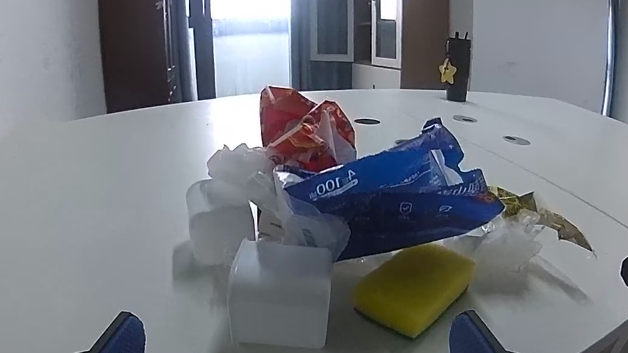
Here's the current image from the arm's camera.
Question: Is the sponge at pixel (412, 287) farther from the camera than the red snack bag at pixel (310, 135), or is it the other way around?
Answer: red snack bag

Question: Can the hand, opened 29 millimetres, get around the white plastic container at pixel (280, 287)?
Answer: No.

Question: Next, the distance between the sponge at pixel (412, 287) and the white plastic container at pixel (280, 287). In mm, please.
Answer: 97

